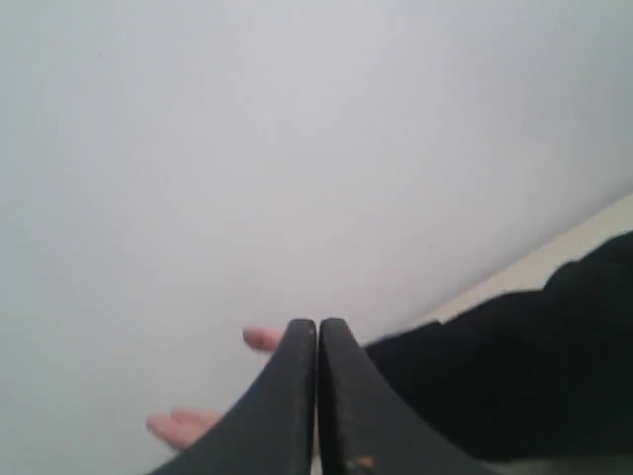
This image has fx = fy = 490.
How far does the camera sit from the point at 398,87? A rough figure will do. 575 mm
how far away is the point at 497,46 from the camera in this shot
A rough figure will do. 582 mm
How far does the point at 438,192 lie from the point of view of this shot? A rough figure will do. 618 mm
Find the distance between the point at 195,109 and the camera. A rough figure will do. 541 mm
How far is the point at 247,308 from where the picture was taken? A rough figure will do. 618 mm
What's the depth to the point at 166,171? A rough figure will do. 555 mm
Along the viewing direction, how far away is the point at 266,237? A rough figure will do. 596 mm
